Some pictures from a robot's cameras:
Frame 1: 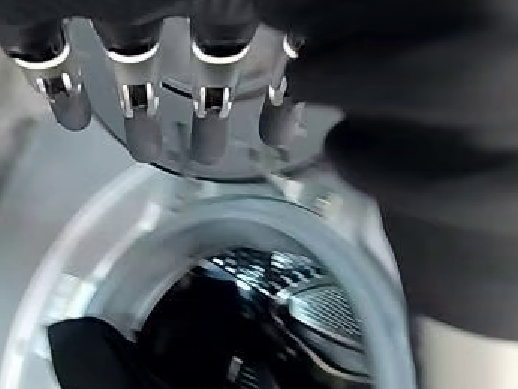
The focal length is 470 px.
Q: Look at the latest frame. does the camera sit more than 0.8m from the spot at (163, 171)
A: no
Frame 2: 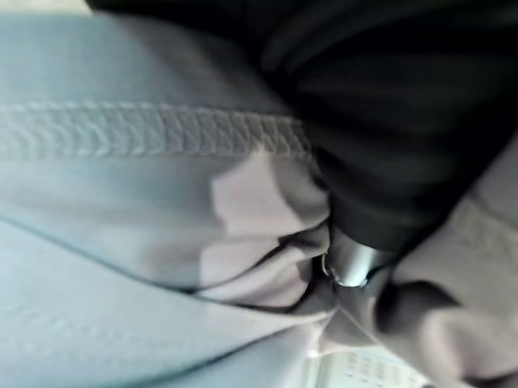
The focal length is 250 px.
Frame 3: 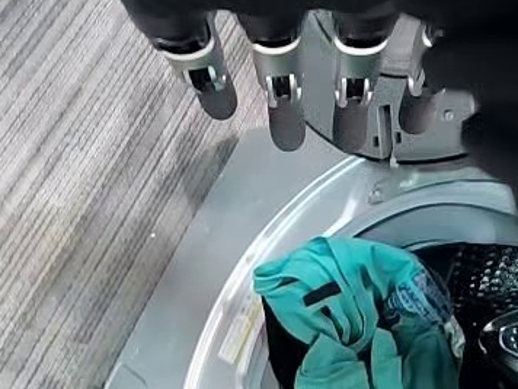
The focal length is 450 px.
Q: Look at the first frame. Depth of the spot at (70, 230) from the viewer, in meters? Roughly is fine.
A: about 0.49m
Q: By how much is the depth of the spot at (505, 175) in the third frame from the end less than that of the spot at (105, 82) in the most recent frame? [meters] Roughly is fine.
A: 0.53m
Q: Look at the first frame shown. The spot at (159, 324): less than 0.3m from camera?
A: no
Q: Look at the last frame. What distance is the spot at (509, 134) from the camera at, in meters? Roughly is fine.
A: about 0.06m
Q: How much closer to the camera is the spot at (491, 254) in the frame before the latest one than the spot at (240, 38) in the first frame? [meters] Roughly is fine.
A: 0.05m
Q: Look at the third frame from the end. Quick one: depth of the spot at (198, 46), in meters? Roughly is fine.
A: about 0.13m
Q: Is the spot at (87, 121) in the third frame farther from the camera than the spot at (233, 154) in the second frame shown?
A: yes
